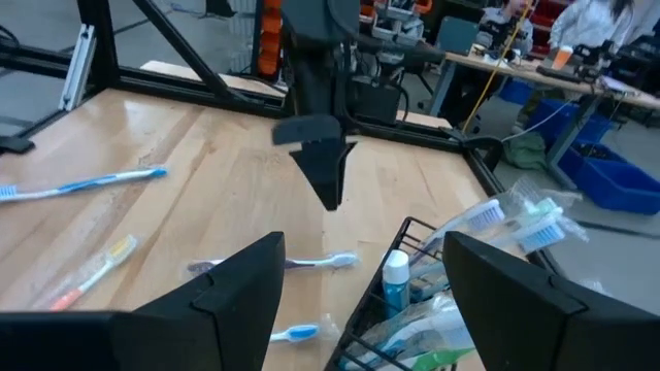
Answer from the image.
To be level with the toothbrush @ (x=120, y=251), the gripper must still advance 19 cm.
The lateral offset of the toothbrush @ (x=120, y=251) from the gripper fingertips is 22 cm to the left.
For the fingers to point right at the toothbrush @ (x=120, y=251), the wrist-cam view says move down.
